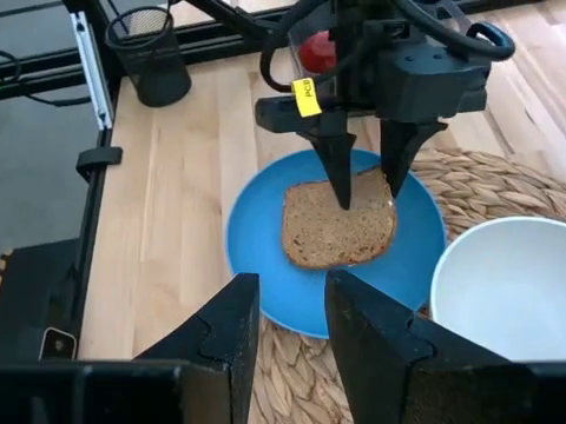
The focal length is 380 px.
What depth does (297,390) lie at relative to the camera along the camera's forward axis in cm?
31.8

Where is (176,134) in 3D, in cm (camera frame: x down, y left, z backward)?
(-10.3, 14.3, -50.5)

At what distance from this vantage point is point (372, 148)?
461mm

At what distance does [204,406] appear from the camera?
0.135 ft

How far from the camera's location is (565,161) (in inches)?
16.85

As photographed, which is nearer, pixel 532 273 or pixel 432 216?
pixel 532 273

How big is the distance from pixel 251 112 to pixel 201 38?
18.4cm

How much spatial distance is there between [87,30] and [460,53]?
0.472 meters

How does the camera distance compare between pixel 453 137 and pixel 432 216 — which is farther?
pixel 453 137

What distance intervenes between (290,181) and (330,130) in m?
0.121

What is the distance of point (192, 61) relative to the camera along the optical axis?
22.75 inches

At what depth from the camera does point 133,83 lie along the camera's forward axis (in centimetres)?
52.6

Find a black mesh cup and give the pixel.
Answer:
(147, 53)

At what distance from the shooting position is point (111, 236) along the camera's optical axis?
1.407 ft

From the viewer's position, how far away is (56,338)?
33.3 centimetres

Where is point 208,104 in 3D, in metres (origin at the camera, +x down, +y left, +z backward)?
(-0.151, 0.105, -0.531)

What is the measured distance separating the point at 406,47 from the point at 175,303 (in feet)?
0.990

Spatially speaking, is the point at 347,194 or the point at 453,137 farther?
the point at 453,137
